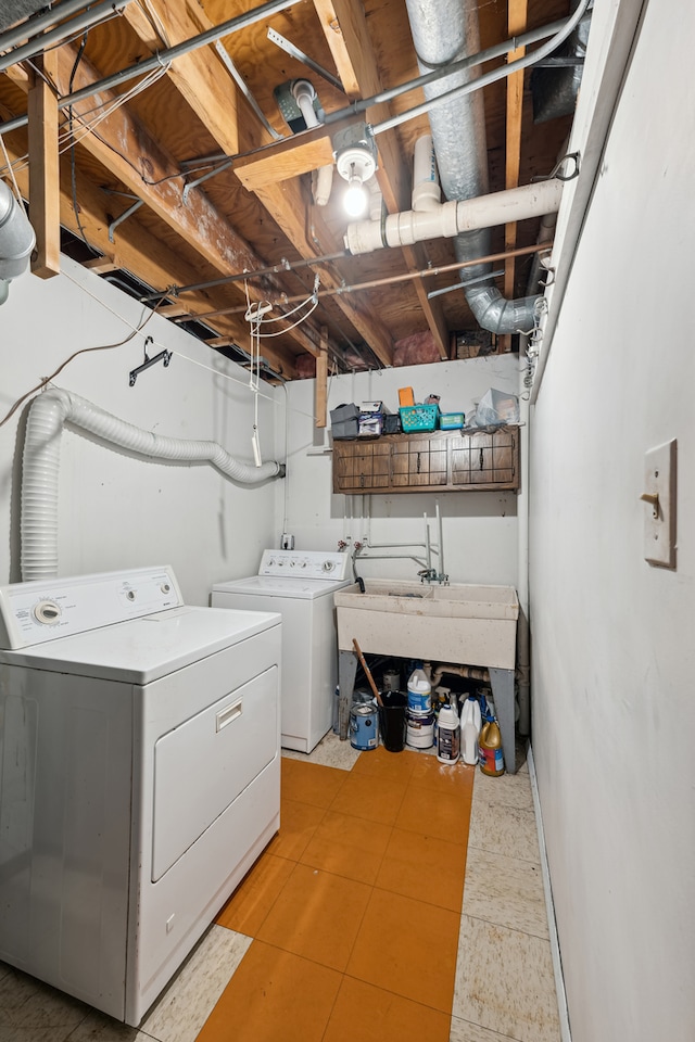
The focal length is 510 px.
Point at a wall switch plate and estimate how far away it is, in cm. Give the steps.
Location: (659, 505)
Opposite edges: (659, 564), (660, 445)
Size in pixels = sqrt((660 - 659)^2 + (564 - 445)^2) = 119 px
True size: about 11.4 cm
Depth = focal length * true size / size in pixels = 510 * 11.4 / 119 = 48.9 cm
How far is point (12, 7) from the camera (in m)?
0.694
